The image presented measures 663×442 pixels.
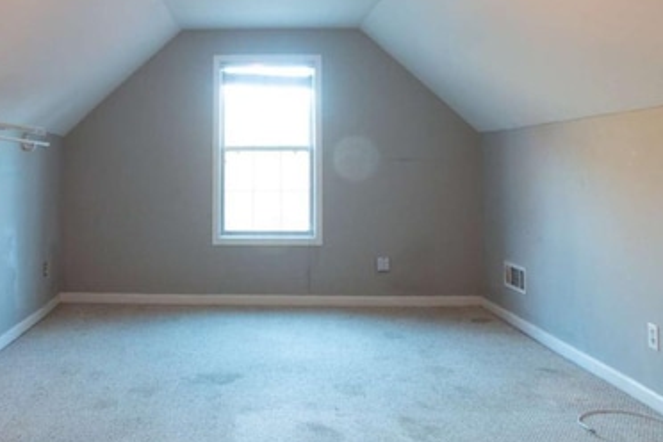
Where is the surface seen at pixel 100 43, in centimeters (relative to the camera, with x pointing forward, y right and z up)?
(346, -149, 115)

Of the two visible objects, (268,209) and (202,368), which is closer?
(202,368)

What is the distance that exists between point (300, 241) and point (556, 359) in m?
2.13

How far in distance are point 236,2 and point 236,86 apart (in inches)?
36.8

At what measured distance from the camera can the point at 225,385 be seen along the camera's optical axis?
2.99 meters

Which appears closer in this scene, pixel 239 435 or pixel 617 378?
pixel 239 435

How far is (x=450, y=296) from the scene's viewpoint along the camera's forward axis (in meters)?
4.69

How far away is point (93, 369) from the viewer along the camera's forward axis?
3.18m

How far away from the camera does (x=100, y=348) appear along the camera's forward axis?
11.6 ft

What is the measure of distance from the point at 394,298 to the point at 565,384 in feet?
5.88

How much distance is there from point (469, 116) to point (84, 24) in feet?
9.65

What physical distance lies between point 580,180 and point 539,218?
0.55 meters

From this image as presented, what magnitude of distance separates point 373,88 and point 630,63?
240 centimetres

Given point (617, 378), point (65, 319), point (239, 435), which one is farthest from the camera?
point (65, 319)

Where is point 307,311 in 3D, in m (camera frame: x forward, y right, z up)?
(4.47, -0.20, -0.71)

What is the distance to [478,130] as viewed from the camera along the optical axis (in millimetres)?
4629

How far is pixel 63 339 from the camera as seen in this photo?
12.1 feet

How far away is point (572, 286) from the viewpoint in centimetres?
340

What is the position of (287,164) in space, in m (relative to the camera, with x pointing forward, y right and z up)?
(4.69, -0.38, 0.49)

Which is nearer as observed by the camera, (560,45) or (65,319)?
(560,45)

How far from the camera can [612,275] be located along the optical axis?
3.01 metres

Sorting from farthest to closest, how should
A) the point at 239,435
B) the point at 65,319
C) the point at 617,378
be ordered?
1. the point at 65,319
2. the point at 617,378
3. the point at 239,435

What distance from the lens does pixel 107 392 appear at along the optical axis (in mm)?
2876
